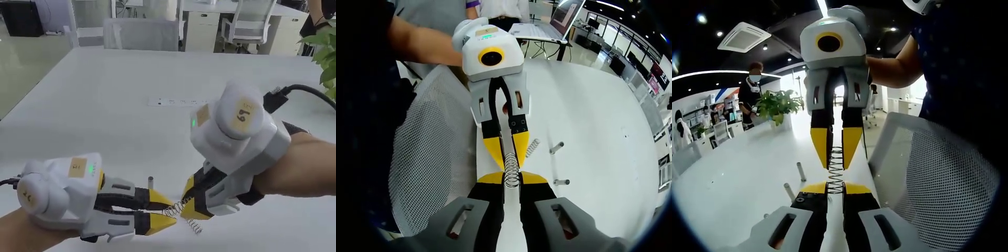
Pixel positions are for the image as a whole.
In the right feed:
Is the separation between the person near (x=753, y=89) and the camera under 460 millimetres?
no
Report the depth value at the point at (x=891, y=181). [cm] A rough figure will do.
approximately 22 centimetres
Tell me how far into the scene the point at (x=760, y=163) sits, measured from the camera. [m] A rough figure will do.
approximately 0.35 metres
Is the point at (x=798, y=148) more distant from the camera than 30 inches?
no
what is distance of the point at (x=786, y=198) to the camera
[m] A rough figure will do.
approximately 0.21 metres
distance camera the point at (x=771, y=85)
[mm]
approximately 4560 millimetres
